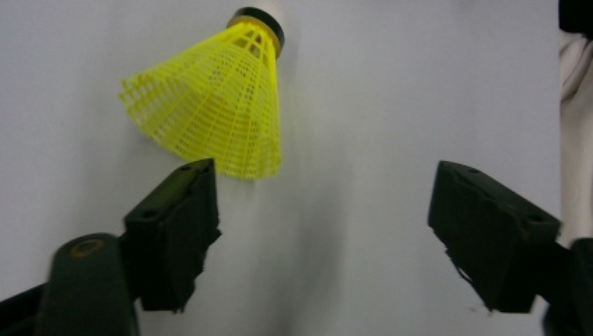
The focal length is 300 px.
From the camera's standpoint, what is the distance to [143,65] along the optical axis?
0.150 metres

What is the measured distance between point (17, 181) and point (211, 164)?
0.355 ft

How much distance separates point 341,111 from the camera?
0.159 metres

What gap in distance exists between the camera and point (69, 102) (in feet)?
0.470

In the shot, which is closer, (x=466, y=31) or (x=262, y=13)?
(x=262, y=13)

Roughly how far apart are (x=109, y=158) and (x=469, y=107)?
0.190 m

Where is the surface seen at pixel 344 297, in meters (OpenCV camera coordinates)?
(0.024, 0.063, 0.146)

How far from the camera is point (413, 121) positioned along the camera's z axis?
0.164m

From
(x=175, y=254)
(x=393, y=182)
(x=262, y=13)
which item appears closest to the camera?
(x=175, y=254)

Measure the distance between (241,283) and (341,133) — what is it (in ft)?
0.291

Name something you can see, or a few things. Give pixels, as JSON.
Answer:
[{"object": "shuttlecock", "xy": [217, 98]}]

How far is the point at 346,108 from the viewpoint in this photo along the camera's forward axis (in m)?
0.160

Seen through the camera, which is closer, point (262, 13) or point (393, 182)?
point (262, 13)

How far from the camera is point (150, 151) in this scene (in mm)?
145

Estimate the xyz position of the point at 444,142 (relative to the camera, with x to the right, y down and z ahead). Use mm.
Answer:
(81, -14, 165)

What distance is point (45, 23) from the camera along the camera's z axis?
147 millimetres

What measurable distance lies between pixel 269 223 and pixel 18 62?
142mm

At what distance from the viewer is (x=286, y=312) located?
142 mm
